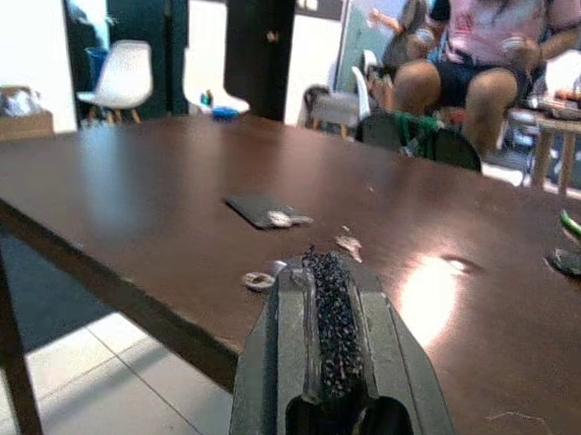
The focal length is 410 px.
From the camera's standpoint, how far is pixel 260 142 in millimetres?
839

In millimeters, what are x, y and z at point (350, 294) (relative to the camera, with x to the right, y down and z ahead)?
(12, 16, 85)

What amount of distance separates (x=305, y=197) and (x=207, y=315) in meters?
0.27

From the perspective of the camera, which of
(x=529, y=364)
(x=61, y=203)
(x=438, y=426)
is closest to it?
(x=438, y=426)

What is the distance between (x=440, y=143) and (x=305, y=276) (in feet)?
3.75

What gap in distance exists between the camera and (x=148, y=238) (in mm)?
396

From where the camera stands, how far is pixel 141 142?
0.77 m

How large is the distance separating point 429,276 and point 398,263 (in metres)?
0.03

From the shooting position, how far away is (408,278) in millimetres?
378

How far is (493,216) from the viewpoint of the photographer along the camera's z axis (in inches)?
21.75

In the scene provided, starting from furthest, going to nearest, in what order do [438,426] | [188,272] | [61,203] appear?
[61,203]
[188,272]
[438,426]

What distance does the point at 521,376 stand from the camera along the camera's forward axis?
10.83 inches

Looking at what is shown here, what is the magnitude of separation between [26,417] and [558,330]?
0.95 metres

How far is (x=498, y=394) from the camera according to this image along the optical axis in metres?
0.26

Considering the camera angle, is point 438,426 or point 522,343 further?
point 522,343

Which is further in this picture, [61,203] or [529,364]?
[61,203]

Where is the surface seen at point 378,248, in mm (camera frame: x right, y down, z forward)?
(91, 33, 429)

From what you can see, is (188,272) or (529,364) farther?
(188,272)

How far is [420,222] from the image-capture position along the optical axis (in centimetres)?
50.5

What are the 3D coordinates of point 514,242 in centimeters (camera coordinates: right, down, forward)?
(25.6, 2.9, 47.7)

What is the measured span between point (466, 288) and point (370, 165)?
1.461 ft

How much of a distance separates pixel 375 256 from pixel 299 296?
33.9cm

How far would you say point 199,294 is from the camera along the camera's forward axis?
32.2cm
